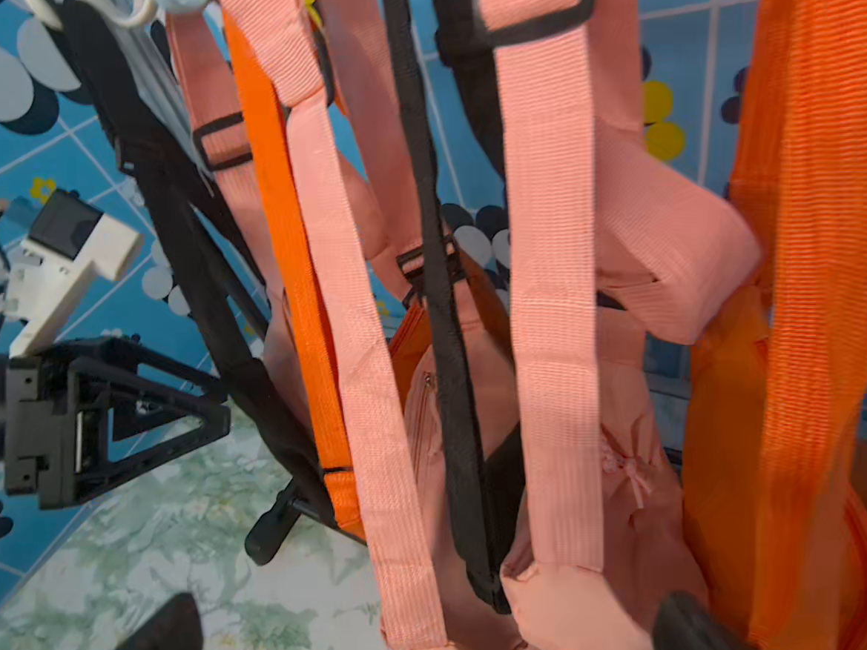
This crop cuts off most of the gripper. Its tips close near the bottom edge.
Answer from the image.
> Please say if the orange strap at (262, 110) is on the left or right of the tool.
From what I can see, left.
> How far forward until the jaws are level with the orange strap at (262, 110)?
8.4 inches in the pointing direction.
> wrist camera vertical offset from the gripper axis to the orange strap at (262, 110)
Target offset 2.8 inches up.
